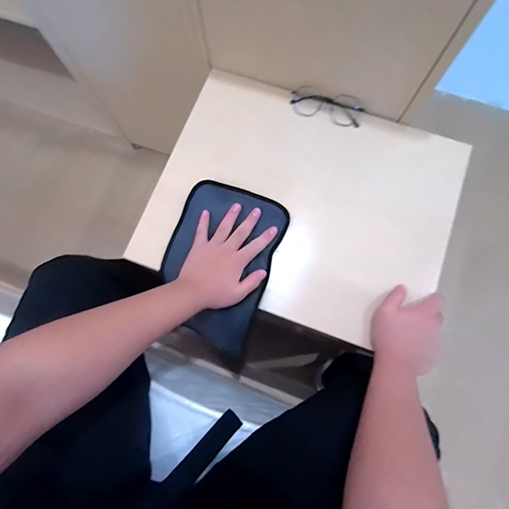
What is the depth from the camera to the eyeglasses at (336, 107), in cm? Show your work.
Edge pixels: (290, 95), (365, 112)
Real size parallel to the image plane ≈ 14.0 cm
Apparent size = sqrt((365 - 290)^2 + (112 - 95)^2) = 77 px
Focal length ≈ 330 px
Distance = focal length * real size / apparent size = 330 * 14.0 / 77 = 60.0 cm
